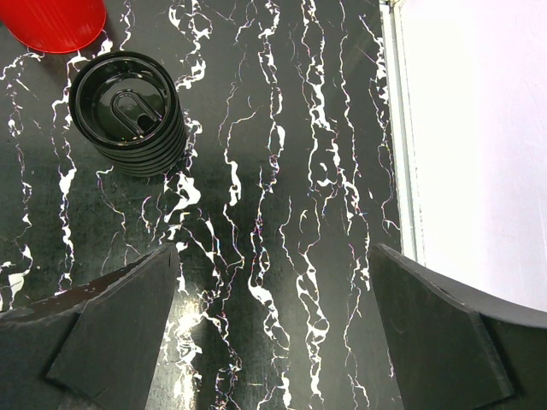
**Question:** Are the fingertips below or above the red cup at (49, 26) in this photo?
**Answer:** In the photo, the fingertips are below the red cup at (49, 26).

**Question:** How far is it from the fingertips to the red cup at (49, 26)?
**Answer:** It's 36.0 centimetres.

